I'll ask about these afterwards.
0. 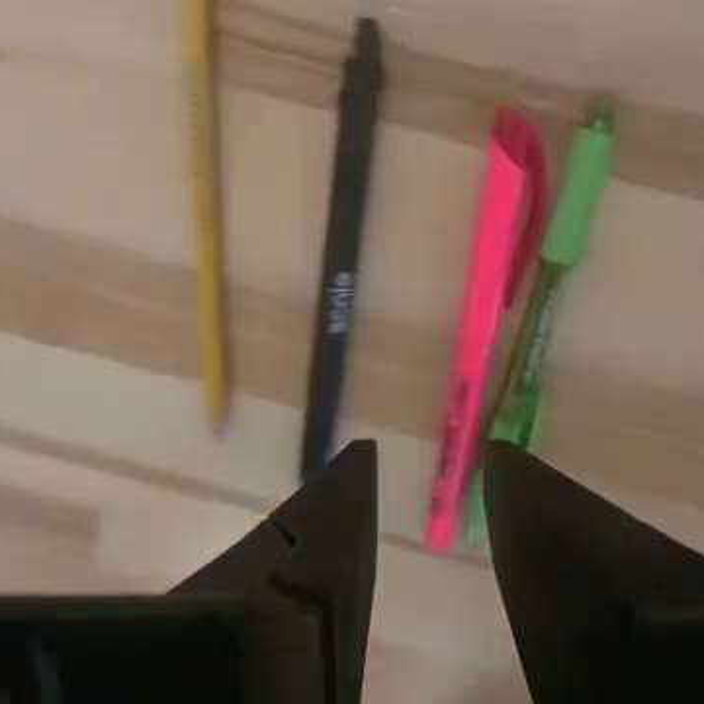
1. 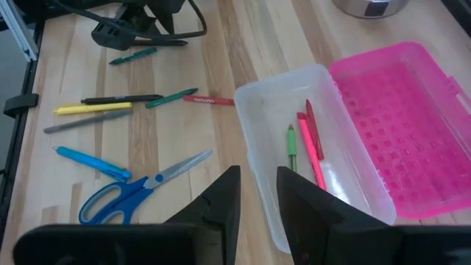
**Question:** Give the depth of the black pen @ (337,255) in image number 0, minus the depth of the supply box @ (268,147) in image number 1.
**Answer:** -14.5 centimetres.

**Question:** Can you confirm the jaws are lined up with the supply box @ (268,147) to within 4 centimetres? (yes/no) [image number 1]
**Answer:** No.

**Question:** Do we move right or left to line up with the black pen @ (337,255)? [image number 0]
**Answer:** Left.

